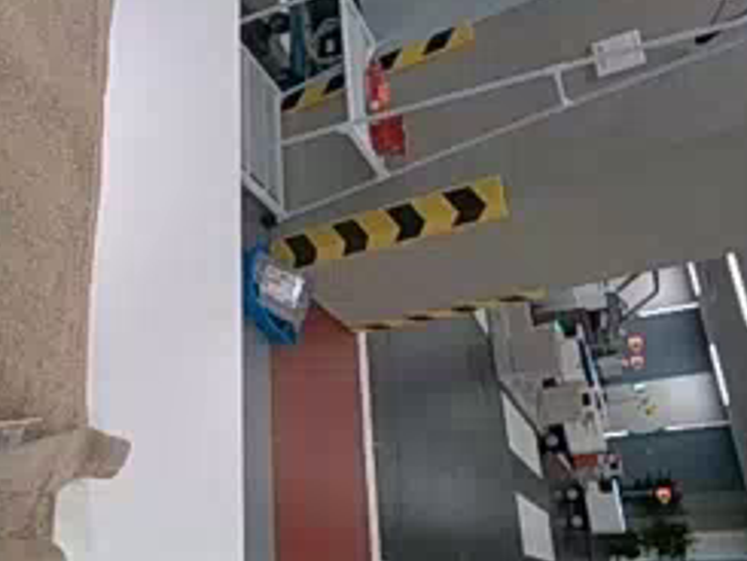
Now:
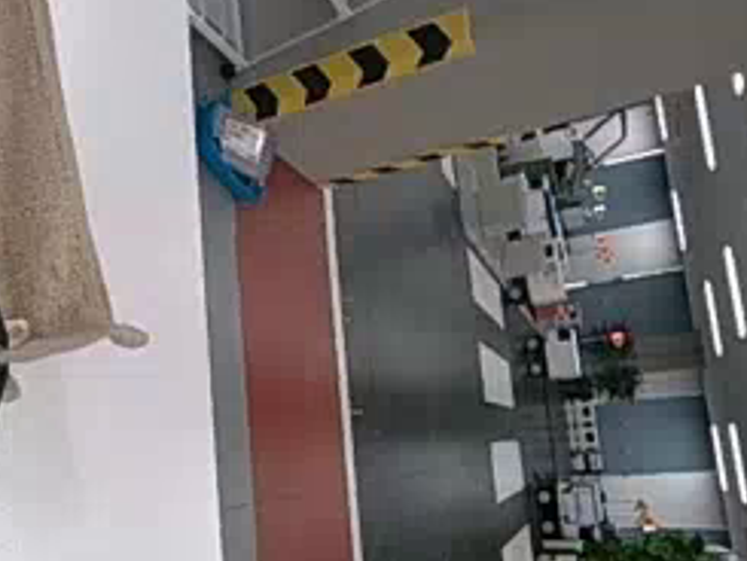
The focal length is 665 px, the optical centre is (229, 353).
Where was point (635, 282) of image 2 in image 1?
[679, 434]
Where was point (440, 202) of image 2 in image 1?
[474, 348]
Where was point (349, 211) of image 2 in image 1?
[382, 356]
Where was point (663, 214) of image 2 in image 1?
[702, 367]
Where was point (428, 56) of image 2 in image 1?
[463, 216]
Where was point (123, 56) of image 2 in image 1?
[177, 253]
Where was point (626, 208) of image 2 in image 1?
[664, 360]
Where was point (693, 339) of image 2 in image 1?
[746, 498]
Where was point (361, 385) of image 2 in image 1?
[392, 534]
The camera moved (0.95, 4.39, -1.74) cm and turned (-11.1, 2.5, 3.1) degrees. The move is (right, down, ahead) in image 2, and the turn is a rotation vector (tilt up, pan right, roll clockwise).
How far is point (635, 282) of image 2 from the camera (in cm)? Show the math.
Match in image 1: (679, 434)
Lens distortion: small
Without the rotation = (679, 434) rotated by (11.1, -2.5, -3.1) degrees = (638, 281)
Parallax in x = 638 − 635 = 3 px, too small to triangulate
Depth ≈ 1213.7 cm
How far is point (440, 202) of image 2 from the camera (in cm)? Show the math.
Match in image 1: (474, 348)
Lens distortion: small
Without the rotation = (474, 348) rotated by (11.1, -2.5, -3.1) degrees = (442, 206)
Parallax in y = 206 − 202 = 4 px, too small to triangulate
Depth ≈ 551.5 cm
